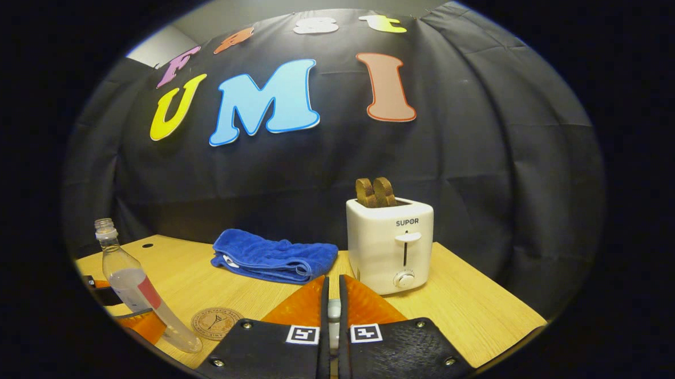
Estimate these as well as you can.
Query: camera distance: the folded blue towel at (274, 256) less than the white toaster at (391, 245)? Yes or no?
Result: no
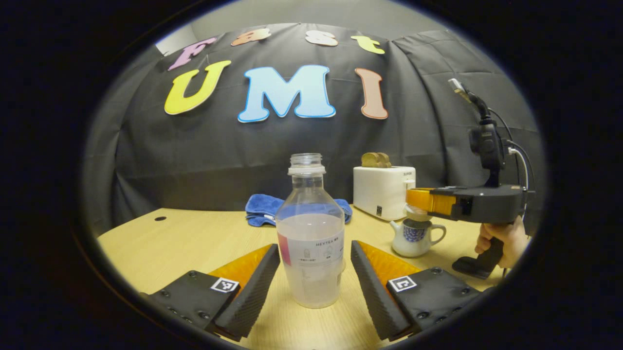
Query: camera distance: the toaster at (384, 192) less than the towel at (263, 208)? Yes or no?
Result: yes
